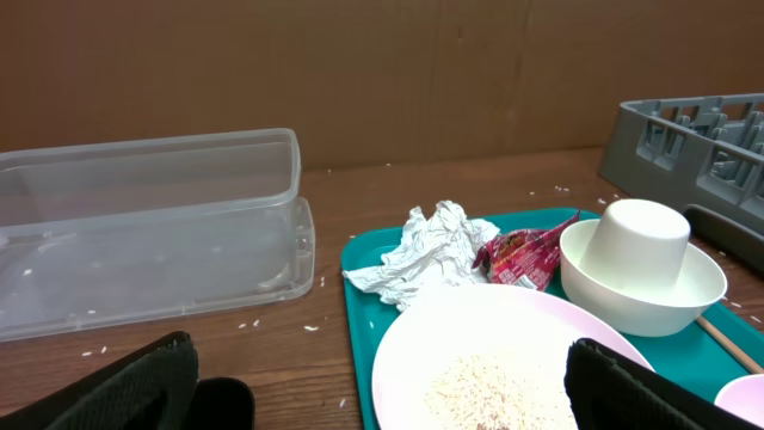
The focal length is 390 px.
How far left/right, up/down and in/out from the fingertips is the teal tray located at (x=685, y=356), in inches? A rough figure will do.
9 to the right, 6 down, 6 forward

